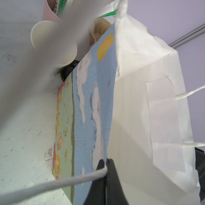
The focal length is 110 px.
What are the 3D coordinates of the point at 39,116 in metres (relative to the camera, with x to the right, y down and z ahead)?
(-0.159, 0.032, 0.297)

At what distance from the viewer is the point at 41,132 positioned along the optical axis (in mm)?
295

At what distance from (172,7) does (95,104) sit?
2.069 feet

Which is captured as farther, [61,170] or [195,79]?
[195,79]

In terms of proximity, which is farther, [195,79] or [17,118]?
[195,79]

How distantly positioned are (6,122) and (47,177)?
0.153 meters

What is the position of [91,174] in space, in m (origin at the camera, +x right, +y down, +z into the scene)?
(-0.007, 0.045, 0.078)

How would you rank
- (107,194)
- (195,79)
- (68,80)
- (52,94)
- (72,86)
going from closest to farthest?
1. (107,194)
2. (72,86)
3. (68,80)
4. (52,94)
5. (195,79)

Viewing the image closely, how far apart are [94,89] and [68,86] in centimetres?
12.4

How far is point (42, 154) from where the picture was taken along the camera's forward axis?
0.946 feet

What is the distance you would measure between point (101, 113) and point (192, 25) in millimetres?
766

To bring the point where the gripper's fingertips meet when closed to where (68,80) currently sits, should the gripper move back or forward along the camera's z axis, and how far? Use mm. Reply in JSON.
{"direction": "forward", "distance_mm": 149}

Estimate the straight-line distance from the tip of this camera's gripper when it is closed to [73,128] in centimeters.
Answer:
10.6

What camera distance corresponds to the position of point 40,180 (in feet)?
0.913

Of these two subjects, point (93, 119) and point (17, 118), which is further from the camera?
point (17, 118)

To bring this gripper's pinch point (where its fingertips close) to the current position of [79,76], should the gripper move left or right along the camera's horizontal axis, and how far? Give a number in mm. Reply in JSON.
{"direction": "left", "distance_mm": 38}

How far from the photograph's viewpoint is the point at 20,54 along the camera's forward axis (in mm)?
297

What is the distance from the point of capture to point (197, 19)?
55.0 centimetres

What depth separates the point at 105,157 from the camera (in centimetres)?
9.2

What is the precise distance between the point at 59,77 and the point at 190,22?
2.278ft

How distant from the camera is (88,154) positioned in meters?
0.134

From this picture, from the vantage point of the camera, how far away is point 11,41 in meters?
0.291

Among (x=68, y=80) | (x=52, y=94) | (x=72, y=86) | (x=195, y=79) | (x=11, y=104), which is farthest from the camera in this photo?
(x=195, y=79)

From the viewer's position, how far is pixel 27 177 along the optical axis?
0.266m

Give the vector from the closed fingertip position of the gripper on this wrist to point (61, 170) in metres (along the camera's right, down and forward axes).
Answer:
(-0.079, 0.068, 0.126)

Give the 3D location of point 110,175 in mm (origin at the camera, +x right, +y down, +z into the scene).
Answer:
(5, 44, 75)

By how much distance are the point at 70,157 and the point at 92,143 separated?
0.077 m
